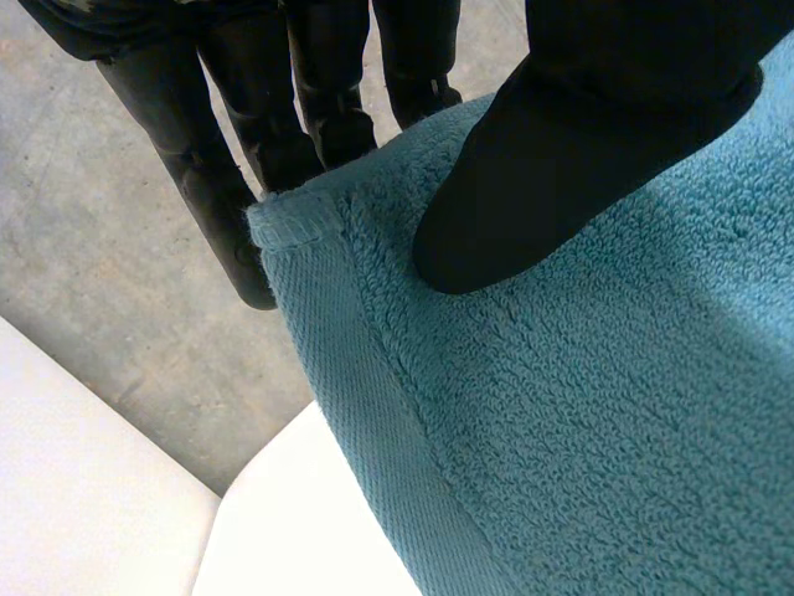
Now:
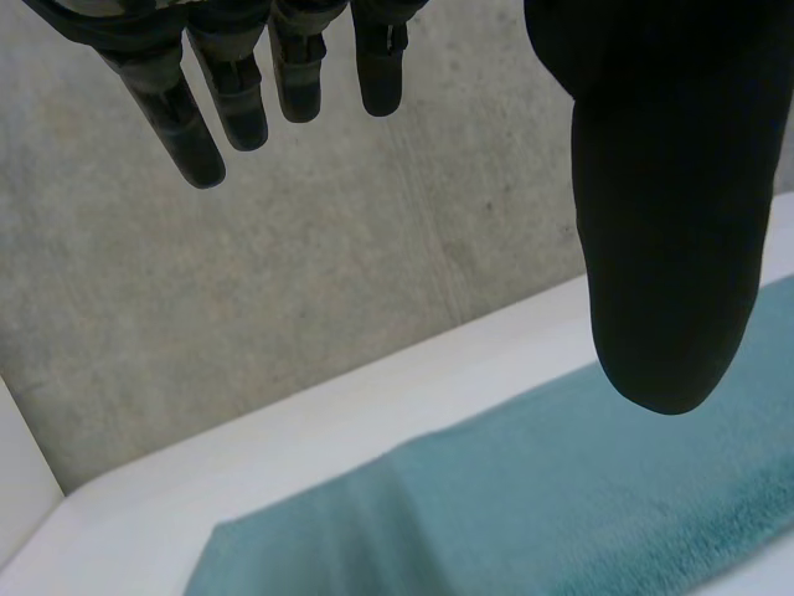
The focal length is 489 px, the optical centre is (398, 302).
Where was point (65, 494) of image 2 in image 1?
[220, 497]
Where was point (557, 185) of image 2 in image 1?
out of view
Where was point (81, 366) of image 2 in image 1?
[170, 348]
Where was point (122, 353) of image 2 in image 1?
[208, 315]
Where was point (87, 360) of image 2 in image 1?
[174, 338]
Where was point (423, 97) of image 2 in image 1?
out of view
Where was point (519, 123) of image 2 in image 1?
out of view
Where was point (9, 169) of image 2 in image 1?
out of view
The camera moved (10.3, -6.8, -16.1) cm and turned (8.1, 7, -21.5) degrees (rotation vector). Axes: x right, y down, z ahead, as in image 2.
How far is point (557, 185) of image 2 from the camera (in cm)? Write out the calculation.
In image 1: out of view, so can't triangulate
Estimated depth ~ 74.3 cm
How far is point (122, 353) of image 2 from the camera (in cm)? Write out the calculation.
In image 1: (208, 315)
Lens distortion: small
Without the rotation = (208, 315) rotated by (-8.1, -7, 21.5) degrees = (132, 299)
Parallax in y = 299 - 353 = -54 px
Pixels from centre = 299 - 302 = -3 px
Depth = (focal length * move down - pixels from centre * move ahead) / parallax = (489 * (-6.8) - (-3) * (-16.1)) / (-54) = (-3325.2 - 48.3) / (-54) = -3373.5 / (-54) = 62.5 cm
